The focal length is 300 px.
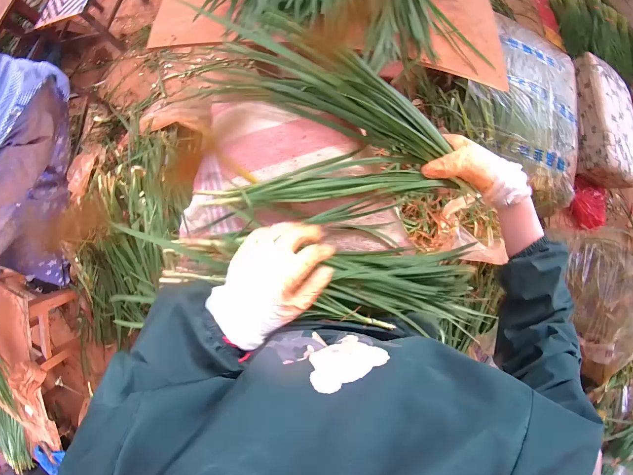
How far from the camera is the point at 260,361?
247 mm

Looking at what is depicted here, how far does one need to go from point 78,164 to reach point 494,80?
942mm

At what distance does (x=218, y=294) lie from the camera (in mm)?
293

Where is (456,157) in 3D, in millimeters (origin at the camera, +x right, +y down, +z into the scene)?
(173, -97, 335)

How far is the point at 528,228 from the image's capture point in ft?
1.01

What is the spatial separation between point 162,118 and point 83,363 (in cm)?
94.5

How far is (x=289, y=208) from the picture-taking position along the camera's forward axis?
1.217 feet

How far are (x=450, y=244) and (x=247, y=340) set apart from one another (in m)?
0.45

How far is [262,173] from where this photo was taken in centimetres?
35.7

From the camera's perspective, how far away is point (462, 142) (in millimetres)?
342

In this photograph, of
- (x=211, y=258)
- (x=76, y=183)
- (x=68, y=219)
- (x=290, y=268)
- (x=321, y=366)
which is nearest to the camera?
(x=321, y=366)

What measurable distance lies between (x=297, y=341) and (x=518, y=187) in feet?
1.03

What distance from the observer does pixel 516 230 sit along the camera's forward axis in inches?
12.64

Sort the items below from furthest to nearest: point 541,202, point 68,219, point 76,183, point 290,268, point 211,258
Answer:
point 541,202 > point 68,219 > point 76,183 > point 211,258 > point 290,268

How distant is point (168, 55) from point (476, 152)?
0.95m

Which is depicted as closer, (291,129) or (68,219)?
(291,129)

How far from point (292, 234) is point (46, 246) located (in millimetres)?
758

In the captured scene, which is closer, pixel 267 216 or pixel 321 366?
pixel 321 366

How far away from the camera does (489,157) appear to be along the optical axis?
324 millimetres

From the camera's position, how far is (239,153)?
35.2 centimetres

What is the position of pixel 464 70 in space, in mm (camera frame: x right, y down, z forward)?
(270, -292, 432)

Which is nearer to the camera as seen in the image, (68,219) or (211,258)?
(211,258)

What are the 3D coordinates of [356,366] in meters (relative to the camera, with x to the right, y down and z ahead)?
(0.035, 0.107, 0.237)
